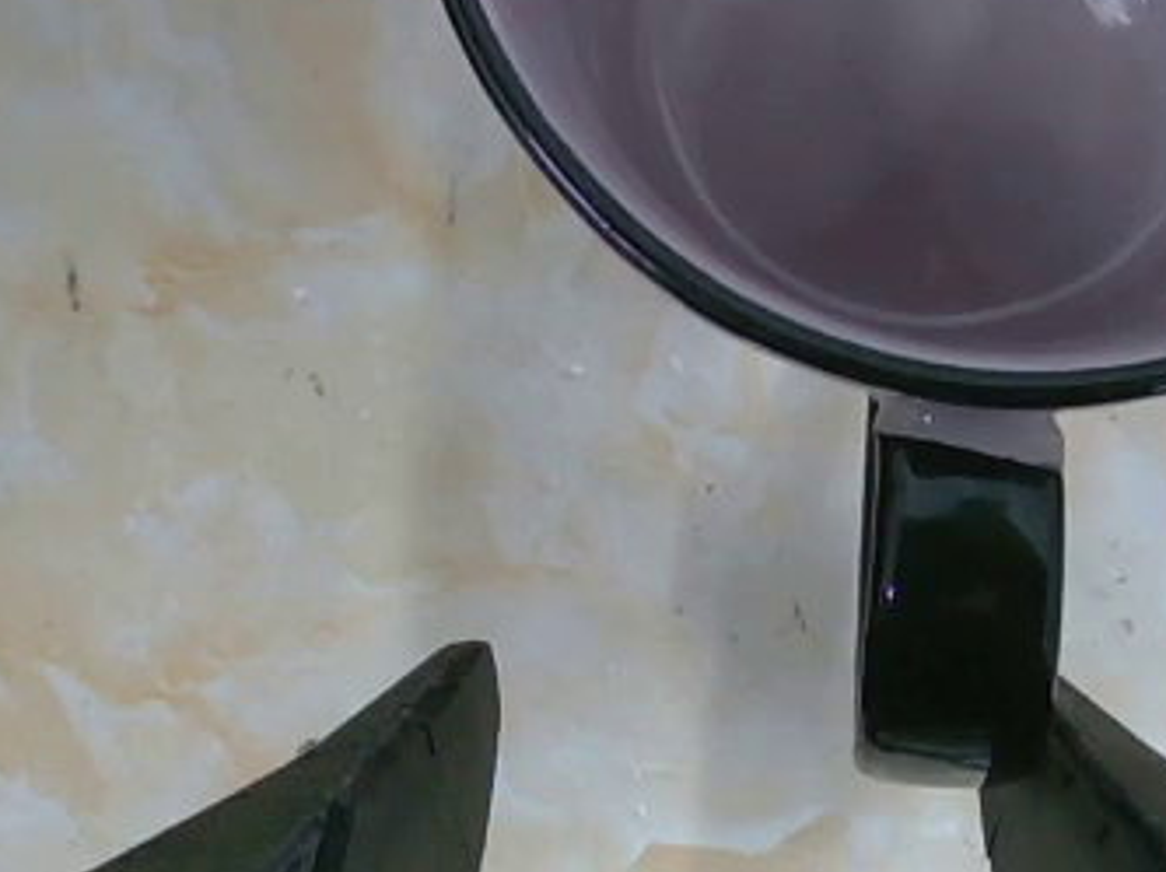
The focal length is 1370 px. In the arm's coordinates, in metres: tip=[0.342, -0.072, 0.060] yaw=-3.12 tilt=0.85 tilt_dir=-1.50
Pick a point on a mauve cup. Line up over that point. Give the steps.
Mauve cup: at (1017, 36)
Going straight down, the gripper lands at: (759, 639)
Offset right in the picture ≈ 0.034 m
Offset up in the picture ≈ 0.079 m
Picture right, in the arm's axes = (cos(yaw), sin(yaw)) = (cos(-3.12), sin(-3.12)) = (-1.000, -0.022)
Picture up, in the arm's axes = (-sin(yaw), cos(yaw)) = (0.022, -1.000)
Move = offset right × picture right + offset up × picture up = 0.034 × (-1.000, -0.022) + 0.079 × (0.022, -1.000) = (-0.032, -0.080) m
New position = tip + move = (0.342, -0.072) + (-0.032, -0.080) = (0.310, -0.152) m
Length of the move = √((-0.032)² + (-0.080)²) = 0.086 m
Lined up already (within 0.02 m)? 0.086 ≥ 0.02, so no
